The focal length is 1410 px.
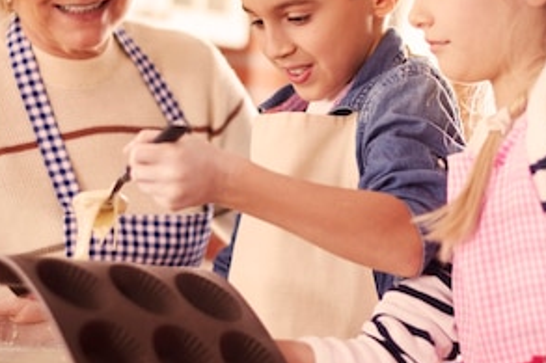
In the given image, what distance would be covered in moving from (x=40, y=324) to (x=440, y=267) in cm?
41

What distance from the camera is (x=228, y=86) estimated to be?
1.91 m

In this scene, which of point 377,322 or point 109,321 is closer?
point 109,321

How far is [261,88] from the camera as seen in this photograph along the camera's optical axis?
3992 mm

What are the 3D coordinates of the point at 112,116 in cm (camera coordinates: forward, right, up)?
(180, -20, 8)

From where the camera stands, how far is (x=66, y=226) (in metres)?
1.72

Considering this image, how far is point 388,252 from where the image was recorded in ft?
4.34

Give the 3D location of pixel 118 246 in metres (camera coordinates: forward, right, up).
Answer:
(1.74, -0.19, -0.08)

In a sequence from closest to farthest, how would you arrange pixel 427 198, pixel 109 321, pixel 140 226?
1. pixel 109 321
2. pixel 427 198
3. pixel 140 226

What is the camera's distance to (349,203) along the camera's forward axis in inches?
51.5

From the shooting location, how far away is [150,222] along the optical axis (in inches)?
69.4

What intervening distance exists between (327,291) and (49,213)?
0.42 metres

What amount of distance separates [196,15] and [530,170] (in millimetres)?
2453

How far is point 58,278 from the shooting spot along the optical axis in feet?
3.63

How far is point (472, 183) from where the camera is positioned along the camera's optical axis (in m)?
1.25

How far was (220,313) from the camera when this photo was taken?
1.17 metres

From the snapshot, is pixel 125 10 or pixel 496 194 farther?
pixel 125 10

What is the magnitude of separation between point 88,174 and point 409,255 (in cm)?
56

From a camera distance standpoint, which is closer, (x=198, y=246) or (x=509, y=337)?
(x=509, y=337)

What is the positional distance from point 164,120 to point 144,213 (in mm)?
136

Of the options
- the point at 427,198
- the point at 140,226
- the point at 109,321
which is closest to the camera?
the point at 109,321

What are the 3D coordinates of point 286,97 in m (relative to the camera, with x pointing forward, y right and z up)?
(1.67, 0.02, 0.10)

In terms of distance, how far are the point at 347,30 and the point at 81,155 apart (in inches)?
17.0
